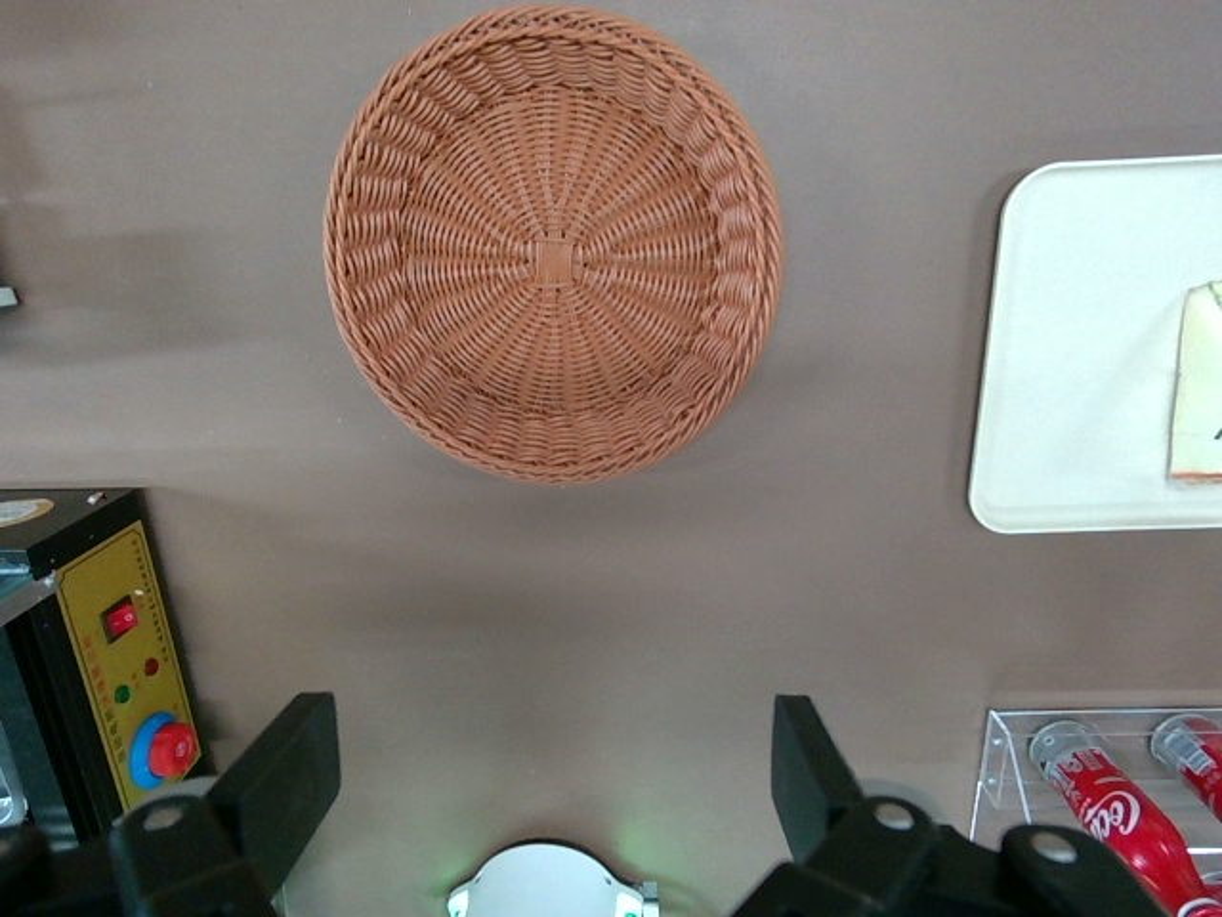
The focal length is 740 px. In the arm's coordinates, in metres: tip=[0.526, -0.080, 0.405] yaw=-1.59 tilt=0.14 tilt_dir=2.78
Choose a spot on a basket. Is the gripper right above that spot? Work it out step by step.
Basket: at (552, 287)
Where the gripper would land: (621, 380)
Offset right in the picture ~ -0.047 m
Offset up in the picture ~ 0.065 m
Picture right, in the arm's axes = (cos(yaw), sin(yaw)) = (cos(-1.59), sin(-1.59)) = (-0.019, -1.000)
Picture up, in the arm's axes = (-sin(yaw), cos(yaw)) = (1.000, -0.019)
Move = offset right * picture right + offset up * picture up = -0.047 * (-0.019, -1.000) + 0.065 * (1.000, -0.019) = (0.066, 0.046) m
Goal = tip + move = (0.526, -0.080) + (0.066, 0.046) = (0.592, -0.034) m
Distance to move = sqrt(0.066**2 + 0.046**2) = 0.080 m
Lined up (within 0.02 m)? 0.080 >= 0.02, so no
